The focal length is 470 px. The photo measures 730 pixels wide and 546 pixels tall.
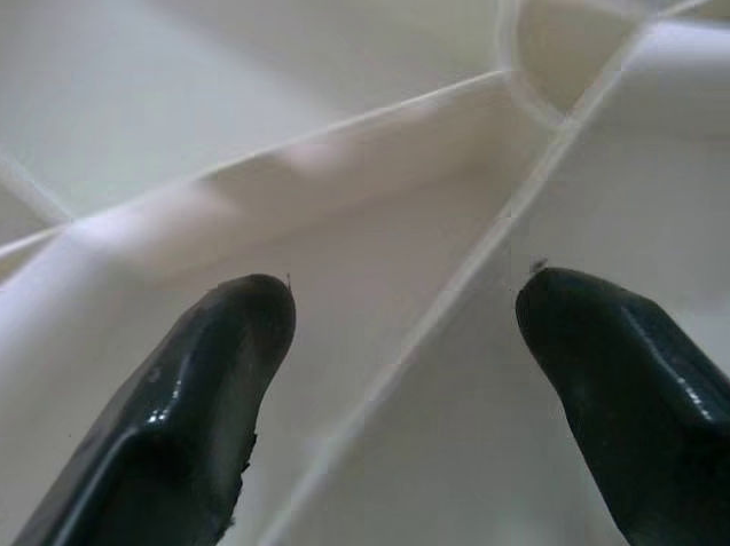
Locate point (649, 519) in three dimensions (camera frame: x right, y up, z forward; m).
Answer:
(0.039, -0.034, 0.064)

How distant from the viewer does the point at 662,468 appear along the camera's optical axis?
0.201 ft

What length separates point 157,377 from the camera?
0.202 ft

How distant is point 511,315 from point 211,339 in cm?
5.1

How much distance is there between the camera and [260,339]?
83 mm

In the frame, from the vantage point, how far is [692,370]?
0.200ft

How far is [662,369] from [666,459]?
0.01 m

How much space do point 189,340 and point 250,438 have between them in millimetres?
26

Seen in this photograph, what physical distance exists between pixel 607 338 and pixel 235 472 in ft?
0.20

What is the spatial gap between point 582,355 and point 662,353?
16mm

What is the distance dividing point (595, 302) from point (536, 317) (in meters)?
0.02

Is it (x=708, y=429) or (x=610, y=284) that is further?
(x=610, y=284)

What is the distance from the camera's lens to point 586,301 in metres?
0.08

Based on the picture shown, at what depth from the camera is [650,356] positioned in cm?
6.4

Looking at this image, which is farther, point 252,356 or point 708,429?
point 252,356

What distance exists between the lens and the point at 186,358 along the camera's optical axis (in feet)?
0.21

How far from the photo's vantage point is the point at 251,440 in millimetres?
87

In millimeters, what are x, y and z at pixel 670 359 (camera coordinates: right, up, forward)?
(41, -12, 62)

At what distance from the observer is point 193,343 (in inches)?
2.61

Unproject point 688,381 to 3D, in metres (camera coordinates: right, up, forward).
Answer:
(0.041, -0.014, 0.059)
